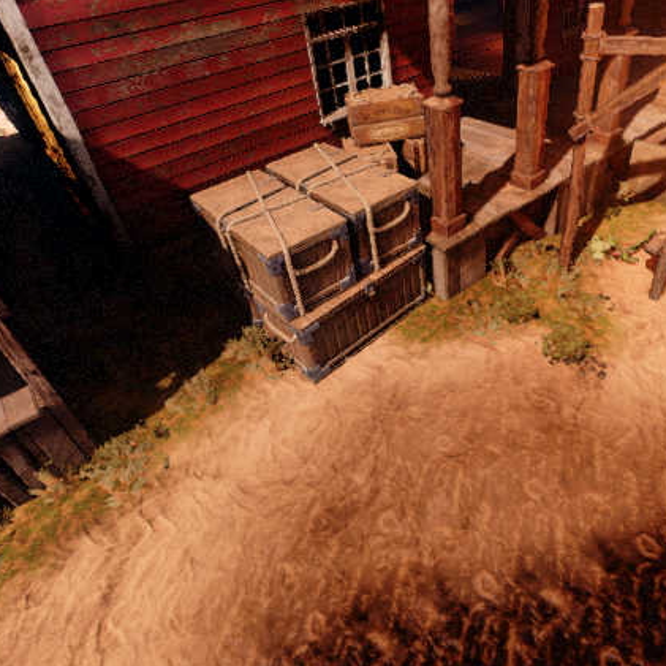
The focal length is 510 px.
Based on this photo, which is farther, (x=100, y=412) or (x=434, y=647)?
(x=100, y=412)

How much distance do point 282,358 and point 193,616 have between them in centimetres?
290

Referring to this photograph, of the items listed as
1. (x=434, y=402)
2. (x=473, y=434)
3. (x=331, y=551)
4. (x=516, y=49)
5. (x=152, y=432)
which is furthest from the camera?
(x=516, y=49)

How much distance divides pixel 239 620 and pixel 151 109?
559 cm

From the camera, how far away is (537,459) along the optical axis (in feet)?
16.1

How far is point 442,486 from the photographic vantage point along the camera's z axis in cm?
490

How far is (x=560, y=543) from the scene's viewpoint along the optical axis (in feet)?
14.1

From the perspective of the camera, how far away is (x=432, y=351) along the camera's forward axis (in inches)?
244

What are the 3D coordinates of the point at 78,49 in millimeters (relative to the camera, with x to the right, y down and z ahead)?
(-2729, -3099, 5646)

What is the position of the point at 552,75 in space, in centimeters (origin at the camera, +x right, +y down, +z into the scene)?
(477, -560, 1003)

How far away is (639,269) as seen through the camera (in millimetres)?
6620

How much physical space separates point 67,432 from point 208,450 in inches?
54.7

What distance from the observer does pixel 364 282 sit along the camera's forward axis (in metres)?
6.00

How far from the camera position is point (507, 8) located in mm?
9516

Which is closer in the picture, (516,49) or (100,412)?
(100,412)

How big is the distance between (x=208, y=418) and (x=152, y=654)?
7.58 ft

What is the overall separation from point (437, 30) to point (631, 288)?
13.7 feet

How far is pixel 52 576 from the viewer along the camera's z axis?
5.09 meters

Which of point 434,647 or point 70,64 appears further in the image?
point 70,64

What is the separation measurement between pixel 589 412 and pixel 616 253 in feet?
8.93

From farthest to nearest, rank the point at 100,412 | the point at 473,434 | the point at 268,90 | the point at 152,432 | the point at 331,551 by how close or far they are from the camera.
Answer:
the point at 268,90 > the point at 100,412 > the point at 152,432 > the point at 473,434 > the point at 331,551

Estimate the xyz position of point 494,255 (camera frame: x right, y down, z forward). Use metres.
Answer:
(2.44, -1.17, 7.27)

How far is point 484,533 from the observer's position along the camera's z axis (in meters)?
4.49
